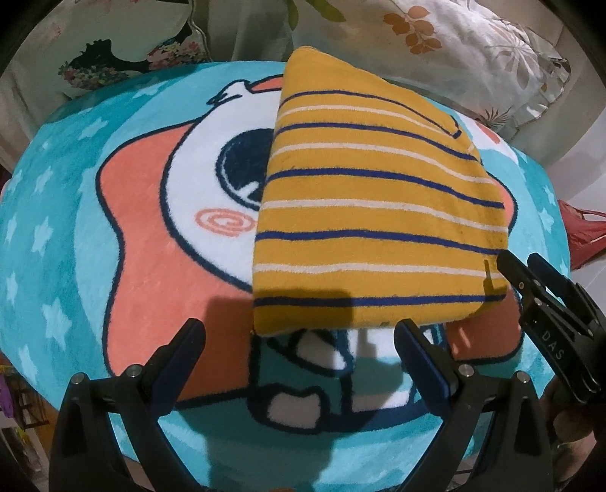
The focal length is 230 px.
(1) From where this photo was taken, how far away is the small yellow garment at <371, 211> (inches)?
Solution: 5.5 inches
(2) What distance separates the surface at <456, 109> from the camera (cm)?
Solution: 27.2 centimeters
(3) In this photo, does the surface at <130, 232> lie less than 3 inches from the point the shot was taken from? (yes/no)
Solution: no
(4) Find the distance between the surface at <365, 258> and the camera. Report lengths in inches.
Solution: 5.2 inches
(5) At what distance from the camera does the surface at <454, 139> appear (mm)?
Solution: 174 millimeters
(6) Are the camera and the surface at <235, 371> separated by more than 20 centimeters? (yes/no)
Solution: no
